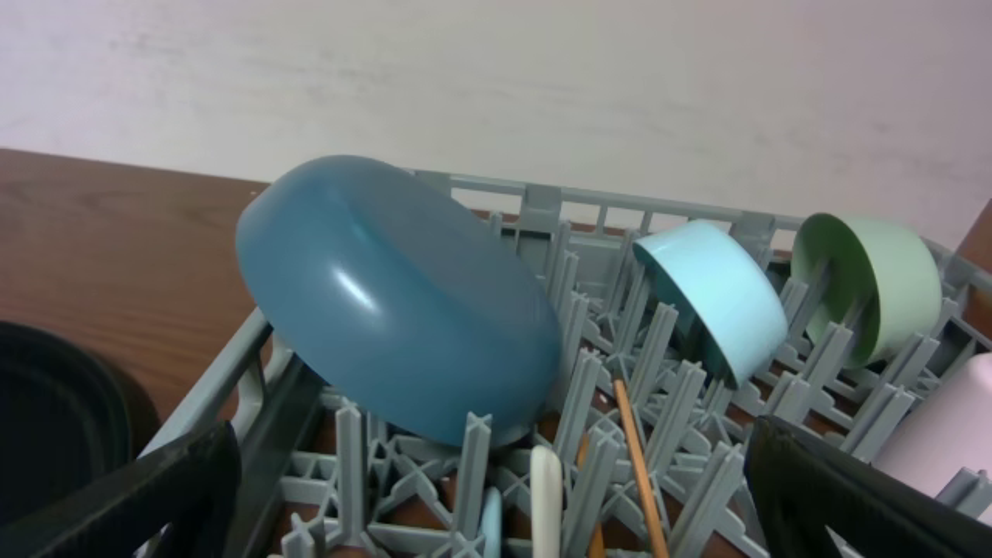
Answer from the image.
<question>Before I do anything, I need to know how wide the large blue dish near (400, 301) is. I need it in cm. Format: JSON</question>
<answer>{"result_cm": 17.3}</answer>
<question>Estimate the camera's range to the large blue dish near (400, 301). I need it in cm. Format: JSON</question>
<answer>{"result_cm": 21.1}</answer>
